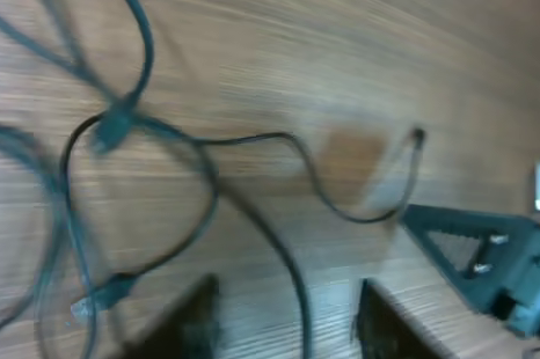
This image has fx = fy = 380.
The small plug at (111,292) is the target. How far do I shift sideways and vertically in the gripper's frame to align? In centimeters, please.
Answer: left by 10.9 cm, then down by 9.7 cm
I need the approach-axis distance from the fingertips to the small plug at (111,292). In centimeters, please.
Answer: 9.6 cm
